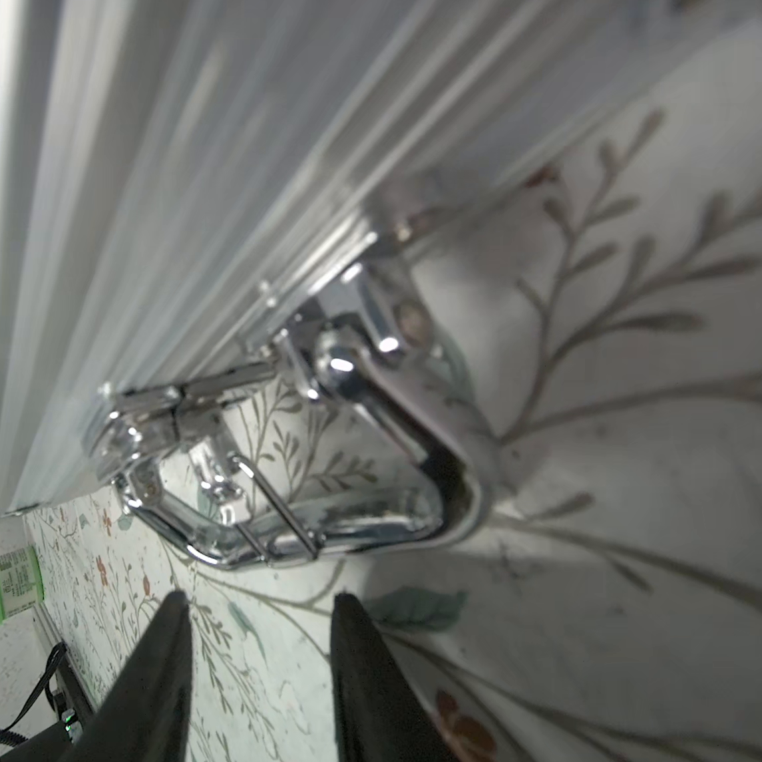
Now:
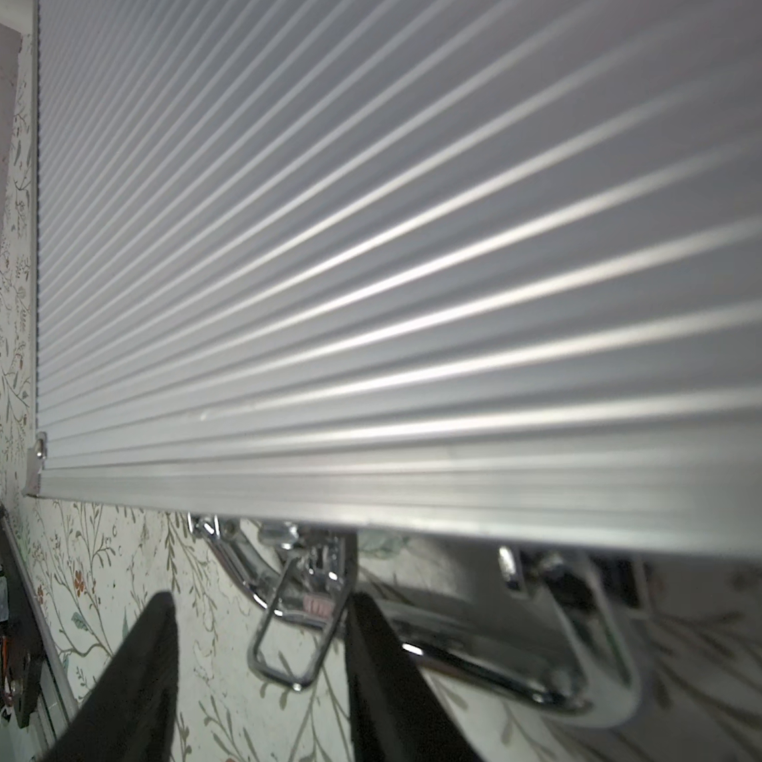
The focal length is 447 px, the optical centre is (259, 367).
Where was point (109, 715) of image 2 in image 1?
on the gripper
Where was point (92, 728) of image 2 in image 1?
on the gripper
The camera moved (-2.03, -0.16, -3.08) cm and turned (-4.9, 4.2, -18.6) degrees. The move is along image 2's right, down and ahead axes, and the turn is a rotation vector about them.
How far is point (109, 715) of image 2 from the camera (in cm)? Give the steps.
In image 1: it moves with the camera, so can't triangulate
Depth ≈ 6.3 cm
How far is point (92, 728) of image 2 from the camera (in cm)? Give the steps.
In image 1: it moves with the camera, so can't triangulate
Depth ≈ 6.1 cm
